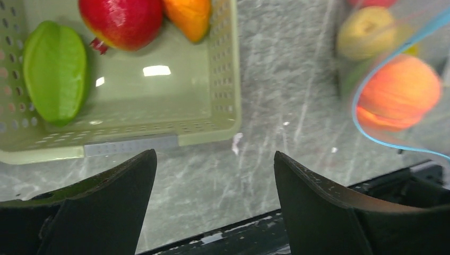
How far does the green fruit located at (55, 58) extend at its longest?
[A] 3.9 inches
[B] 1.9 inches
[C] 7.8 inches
A
